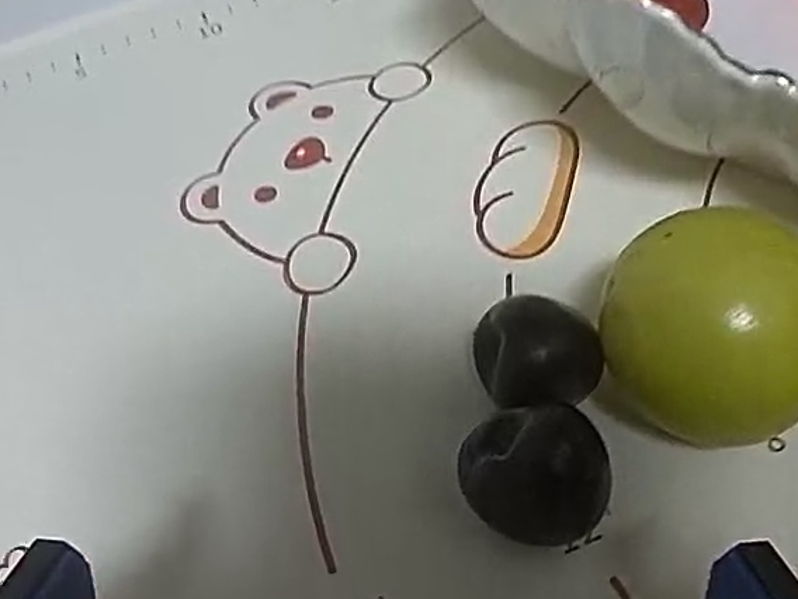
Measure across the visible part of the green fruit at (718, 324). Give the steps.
Physical span ~ 4.5 cm
Endpoints: (718, 207), (718, 445)
Apparent span = 445 - 207 = 238 px
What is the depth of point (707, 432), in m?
0.15
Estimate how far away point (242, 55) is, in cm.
28.2
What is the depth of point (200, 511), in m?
0.18
